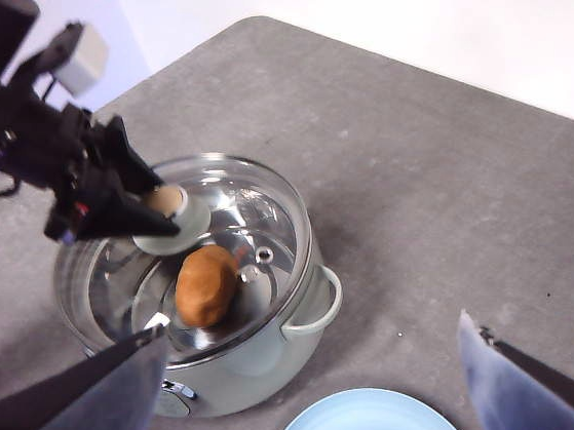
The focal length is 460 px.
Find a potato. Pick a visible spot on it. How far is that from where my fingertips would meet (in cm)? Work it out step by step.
Where the fingertips would meet: pixel (315, 334), depth ≈ 13.4 cm
Potato: pixel (205, 285), depth ≈ 45.8 cm
Forward = object depth - fingertip depth = 45.8 - 13.4 = 32.4 cm
Right of the fingertips ≈ -10.9 cm
Down from the fingertips ≈ 1.5 cm
Total distance = sqrt(forward^2 + right^2 + down^2) = sqrt(32.4^2 + (-10.9)^2 + 1.5^2) = 34.2 cm
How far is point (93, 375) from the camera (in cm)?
9.4
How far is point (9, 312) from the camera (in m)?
0.597
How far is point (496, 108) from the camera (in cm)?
70.4
